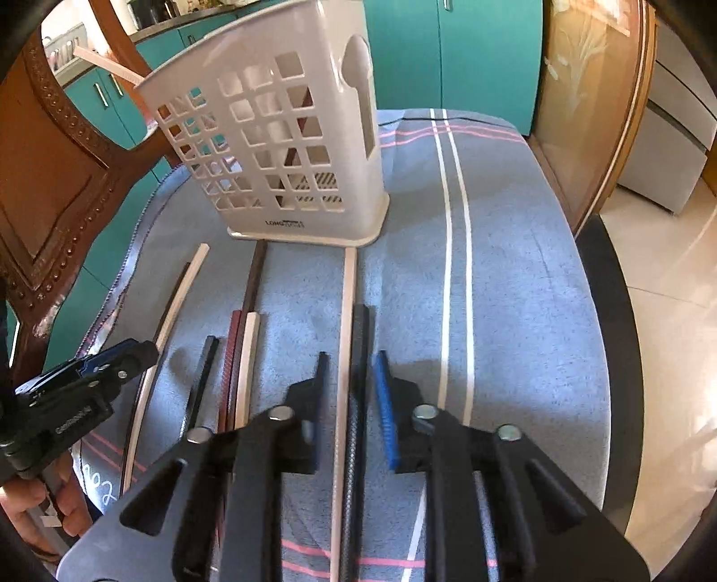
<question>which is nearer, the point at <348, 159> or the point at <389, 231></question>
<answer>the point at <348, 159></answer>
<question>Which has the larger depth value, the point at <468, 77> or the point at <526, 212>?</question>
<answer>the point at <468, 77></answer>
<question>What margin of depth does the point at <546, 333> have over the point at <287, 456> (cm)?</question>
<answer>around 5.5 centimetres</answer>
